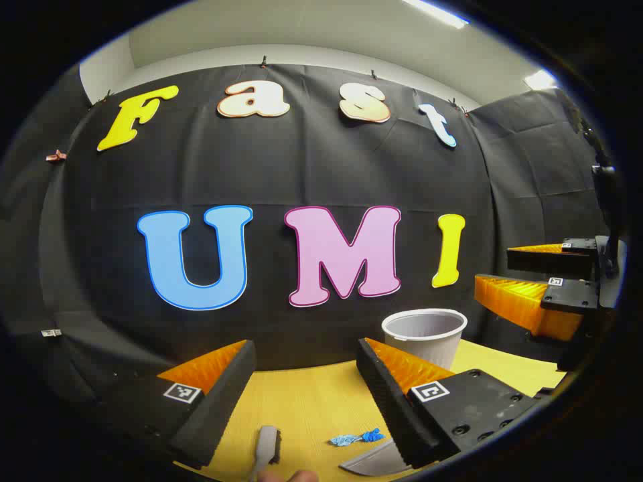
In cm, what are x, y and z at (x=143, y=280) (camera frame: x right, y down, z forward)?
(-52.3, 13.2, 46.2)

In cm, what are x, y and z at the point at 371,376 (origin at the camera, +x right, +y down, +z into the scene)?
(3.0, 8.7, 9.7)

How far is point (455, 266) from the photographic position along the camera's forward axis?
2.434ft

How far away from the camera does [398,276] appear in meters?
0.671

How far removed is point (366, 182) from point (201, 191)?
0.498 metres

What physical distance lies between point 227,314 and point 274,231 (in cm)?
30.6

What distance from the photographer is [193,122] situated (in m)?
0.504

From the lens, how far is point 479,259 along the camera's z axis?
79.1cm

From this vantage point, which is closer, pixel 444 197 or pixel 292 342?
pixel 292 342

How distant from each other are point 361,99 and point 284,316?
0.935 metres

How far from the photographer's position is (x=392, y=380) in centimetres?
7.7

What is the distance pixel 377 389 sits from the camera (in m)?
0.084

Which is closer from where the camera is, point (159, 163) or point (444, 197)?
point (159, 163)

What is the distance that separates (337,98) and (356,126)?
16.5 cm

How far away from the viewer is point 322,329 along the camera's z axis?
0.608m

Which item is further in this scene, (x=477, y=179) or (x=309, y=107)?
(x=477, y=179)

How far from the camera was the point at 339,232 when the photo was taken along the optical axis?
619 millimetres
